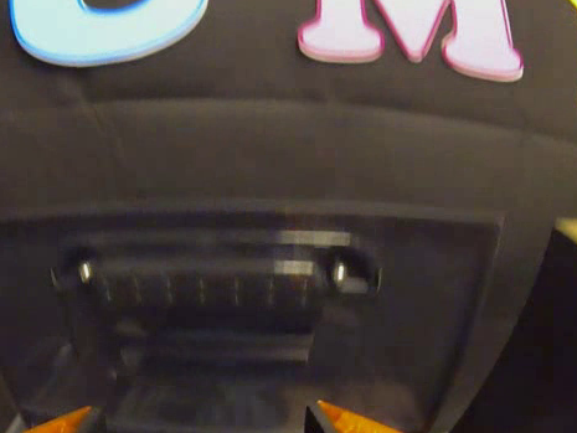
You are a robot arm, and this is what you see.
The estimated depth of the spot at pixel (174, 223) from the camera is 216 mm.
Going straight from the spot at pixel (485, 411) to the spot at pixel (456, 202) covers 367 mm.
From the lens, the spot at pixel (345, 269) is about 234 mm away.
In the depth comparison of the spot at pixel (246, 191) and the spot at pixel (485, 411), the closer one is the spot at pixel (485, 411).
